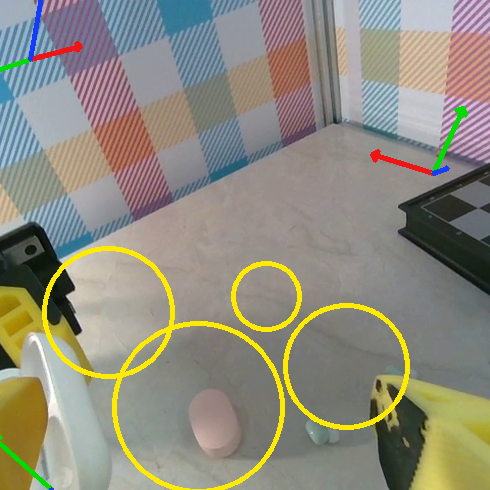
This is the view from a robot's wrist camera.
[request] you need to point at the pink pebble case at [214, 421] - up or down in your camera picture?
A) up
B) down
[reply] B) down
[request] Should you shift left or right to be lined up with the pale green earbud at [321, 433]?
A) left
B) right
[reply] B) right
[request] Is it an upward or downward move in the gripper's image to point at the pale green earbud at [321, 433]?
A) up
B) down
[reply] B) down
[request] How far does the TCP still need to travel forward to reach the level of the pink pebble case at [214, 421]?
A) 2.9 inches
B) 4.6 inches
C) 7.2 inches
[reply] C) 7.2 inches
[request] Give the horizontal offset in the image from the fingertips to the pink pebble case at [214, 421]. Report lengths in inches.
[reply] 0.4 inches right
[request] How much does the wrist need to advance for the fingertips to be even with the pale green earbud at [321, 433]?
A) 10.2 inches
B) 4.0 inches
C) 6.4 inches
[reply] C) 6.4 inches
